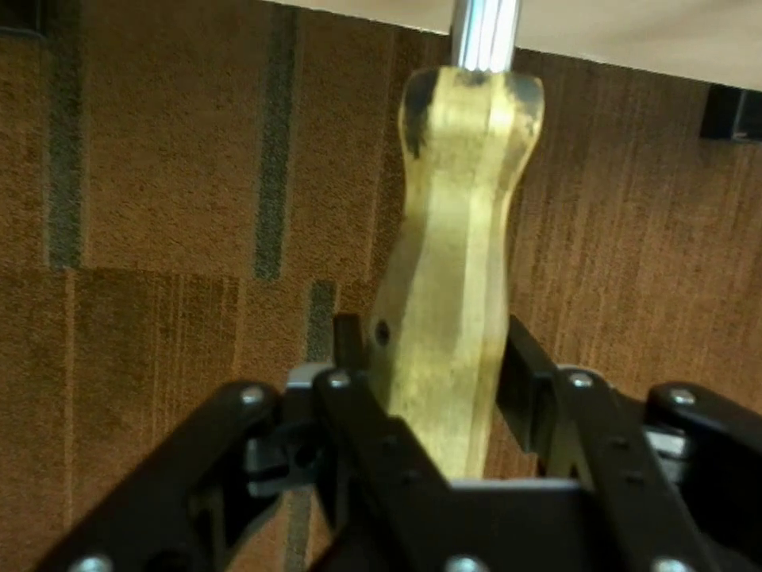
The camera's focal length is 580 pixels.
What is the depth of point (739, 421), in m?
0.110
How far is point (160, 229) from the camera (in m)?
0.923
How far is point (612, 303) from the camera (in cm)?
108.6
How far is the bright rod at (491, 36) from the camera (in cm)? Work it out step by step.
Actual size ≈ 1.5 cm
Edges: (452, 36), (515, 36)
Apparent size = 515 − 452 = 63 px
Distance from the camera = focal length × actual size ÷ apparent size = 580 × 1.5 ÷ 63 = 13.8 cm
